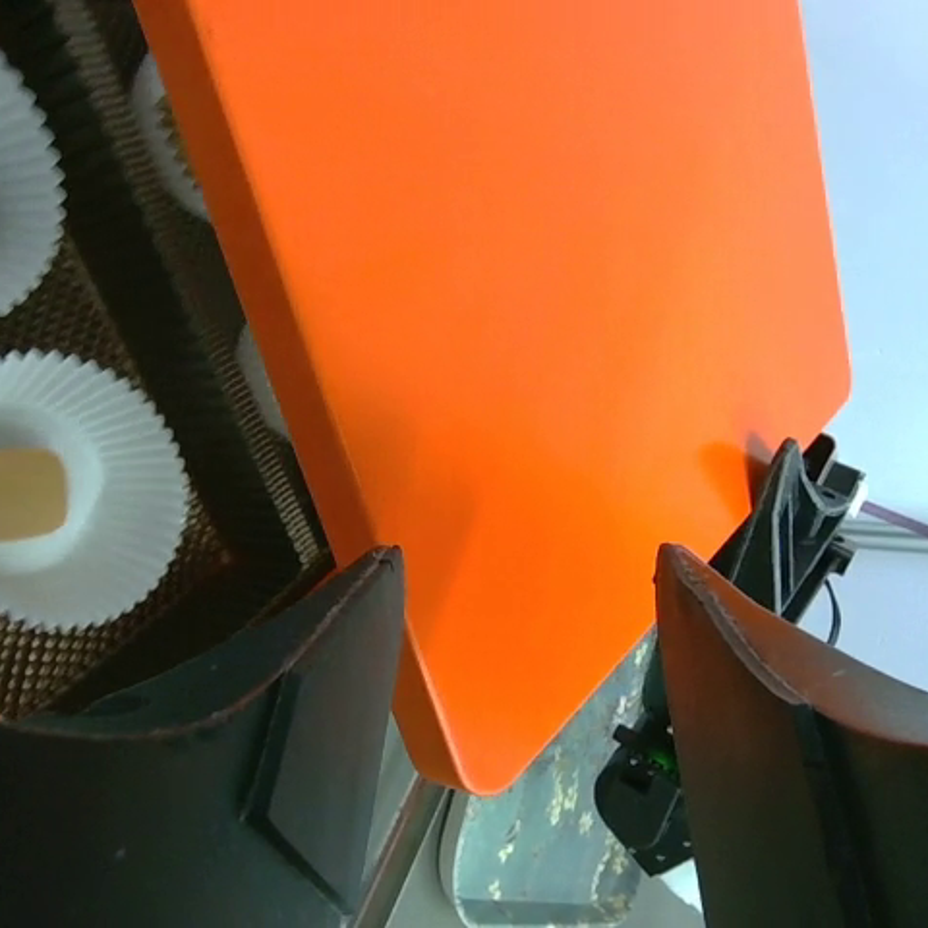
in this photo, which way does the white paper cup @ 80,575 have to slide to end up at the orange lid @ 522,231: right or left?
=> Right.
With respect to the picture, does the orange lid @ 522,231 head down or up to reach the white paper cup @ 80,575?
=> Down.
